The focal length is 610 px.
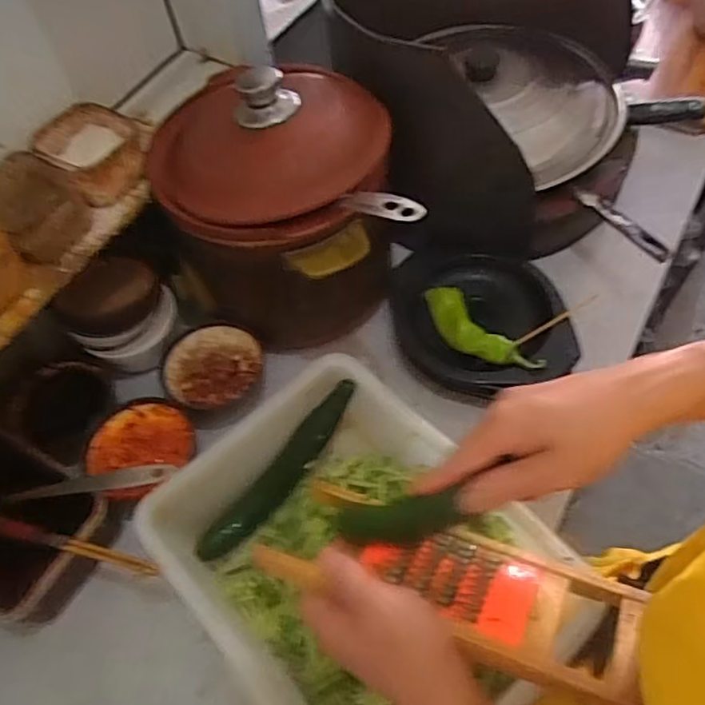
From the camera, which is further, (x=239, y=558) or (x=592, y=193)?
(x=592, y=193)

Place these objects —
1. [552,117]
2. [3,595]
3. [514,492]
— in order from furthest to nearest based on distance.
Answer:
1. [552,117]
2. [3,595]
3. [514,492]

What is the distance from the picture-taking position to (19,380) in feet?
2.057

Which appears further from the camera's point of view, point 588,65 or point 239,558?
point 588,65

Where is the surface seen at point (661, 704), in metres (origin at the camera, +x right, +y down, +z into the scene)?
(0.142, 0.162, 0.279)

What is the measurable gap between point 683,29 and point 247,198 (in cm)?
82.3

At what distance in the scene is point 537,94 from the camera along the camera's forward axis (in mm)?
760

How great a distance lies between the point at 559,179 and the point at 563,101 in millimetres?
140

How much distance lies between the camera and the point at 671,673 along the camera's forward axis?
0.272m

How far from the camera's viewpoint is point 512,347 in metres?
0.653

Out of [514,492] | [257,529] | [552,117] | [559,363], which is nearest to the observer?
[514,492]

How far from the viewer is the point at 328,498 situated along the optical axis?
1.706ft

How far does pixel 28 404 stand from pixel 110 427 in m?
0.094

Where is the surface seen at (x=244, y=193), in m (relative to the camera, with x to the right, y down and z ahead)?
(-0.094, -0.138, 0.529)

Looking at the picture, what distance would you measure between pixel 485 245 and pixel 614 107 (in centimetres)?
27.0

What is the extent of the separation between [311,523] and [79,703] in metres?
0.250

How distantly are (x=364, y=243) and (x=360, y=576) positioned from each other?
0.313 m

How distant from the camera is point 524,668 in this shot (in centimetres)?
37.5

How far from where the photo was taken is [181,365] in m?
0.674

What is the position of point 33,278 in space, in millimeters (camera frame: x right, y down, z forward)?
(-268, -62, 509)

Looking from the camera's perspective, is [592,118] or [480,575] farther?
[592,118]

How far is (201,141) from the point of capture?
0.537m

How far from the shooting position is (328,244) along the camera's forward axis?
0.576m
